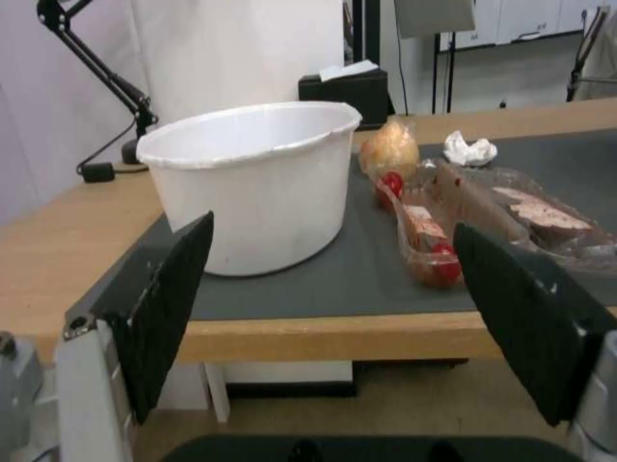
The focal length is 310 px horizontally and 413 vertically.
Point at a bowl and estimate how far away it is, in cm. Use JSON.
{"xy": [258, 185], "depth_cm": 25.5}
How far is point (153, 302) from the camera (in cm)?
8.7
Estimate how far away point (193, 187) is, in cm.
26.0
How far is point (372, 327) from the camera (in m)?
0.256
